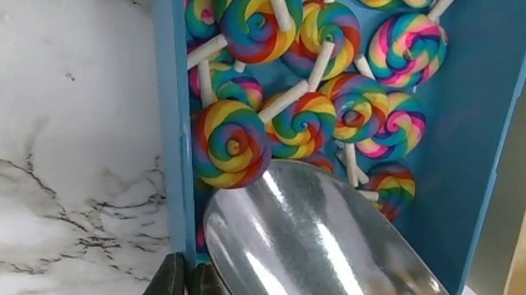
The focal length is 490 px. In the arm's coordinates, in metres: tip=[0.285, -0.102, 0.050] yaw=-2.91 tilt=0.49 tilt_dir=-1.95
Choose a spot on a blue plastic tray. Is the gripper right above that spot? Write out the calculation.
Blue plastic tray: at (514, 95)
Going straight down, the gripper lands at: (178, 234)
Error right in the image ≈ 0.094 m
Error up in the image ≈ 0.051 m
Image right, in the arm's axes = (cos(yaw), sin(yaw)) = (cos(-2.91), sin(-2.91)) = (-0.973, -0.230)
Image up, in the arm's axes = (-sin(yaw), cos(yaw)) = (0.230, -0.973)
Move = error right * image right + error up * image up = 0.094 * (-0.973, -0.230) + 0.051 * (0.230, -0.973) = (-0.080, -0.071) m
New position = tip + move = (0.285, -0.102) + (-0.080, -0.071) = (0.205, -0.173) m
Length of the move = sqrt((-0.080)^2 + (-0.071)^2) = 0.107 m
Lined up (within 0.02 m)? 0.107 >= 0.02, so no
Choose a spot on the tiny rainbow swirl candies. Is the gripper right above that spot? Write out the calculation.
Tiny rainbow swirl candies: at (314, 26)
Going straight down, the gripper lands at: (178, 234)
Error right in the image ≈ 0.044 m
Error up in the image ≈ 0.068 m
Image right, in the arm's axes = (cos(yaw), sin(yaw)) = (cos(-2.91), sin(-2.91)) = (-0.973, -0.230)
Image up, in the arm's axes = (-sin(yaw), cos(yaw)) = (0.230, -0.973)
Move = error right * image right + error up * image up = 0.044 * (-0.973, -0.230) + 0.068 * (0.230, -0.973) = (-0.027, -0.076) m
New position = tip + move = (0.285, -0.102) + (-0.027, -0.076) = (0.258, -0.178) m
Length of the move = sqrt((-0.027)^2 + (-0.076)^2) = 0.081 m
Lined up (within 0.02 m)? 0.081 >= 0.02, so no
